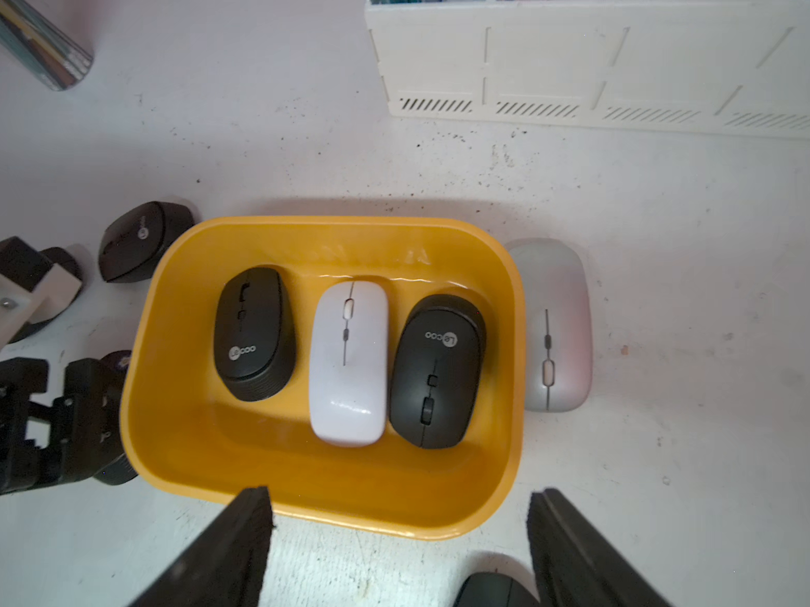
Projected onto the approach axis, the distance from the fingertips to the silver-white mouse @ (x=549, y=265) comes to 17 centimeters.
Before approaching the silver-white mouse @ (x=549, y=265), the arm must first move 10 centimeters to the right and 0 centimeters up.
The separation between the fingertips and the black mouse @ (x=441, y=342) measures 14 centimeters.
The gap between the jaw tips and the pale mouse @ (x=348, y=355) is about 16 centimeters.
